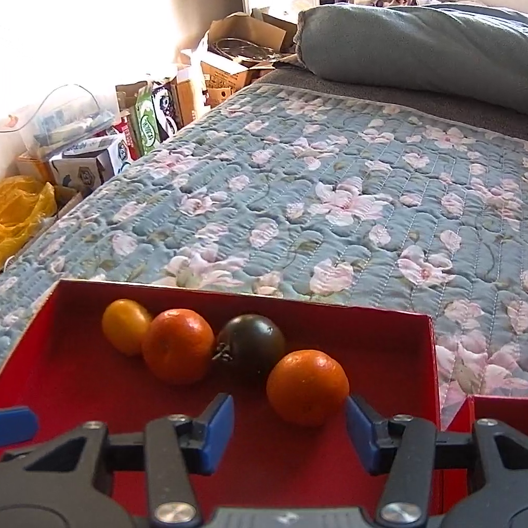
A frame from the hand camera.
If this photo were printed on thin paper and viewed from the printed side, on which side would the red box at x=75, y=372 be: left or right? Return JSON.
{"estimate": "left"}
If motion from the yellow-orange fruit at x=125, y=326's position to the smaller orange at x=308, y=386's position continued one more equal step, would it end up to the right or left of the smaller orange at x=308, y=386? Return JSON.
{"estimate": "right"}
